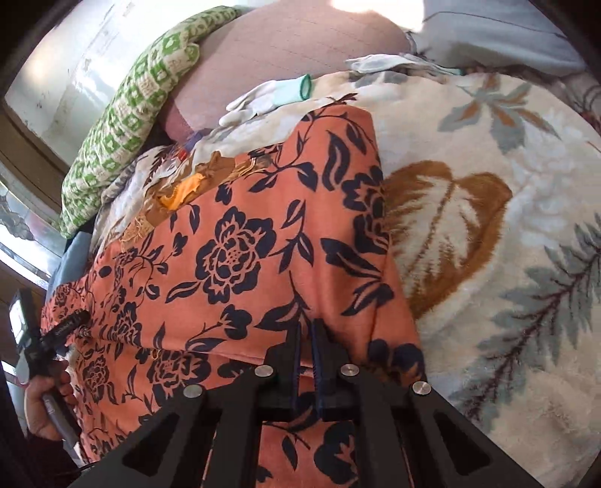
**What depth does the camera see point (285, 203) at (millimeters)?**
158

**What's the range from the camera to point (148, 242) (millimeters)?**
230

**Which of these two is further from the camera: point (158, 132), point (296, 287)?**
point (158, 132)

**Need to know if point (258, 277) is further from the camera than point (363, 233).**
Yep

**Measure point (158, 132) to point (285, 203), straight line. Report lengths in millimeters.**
493

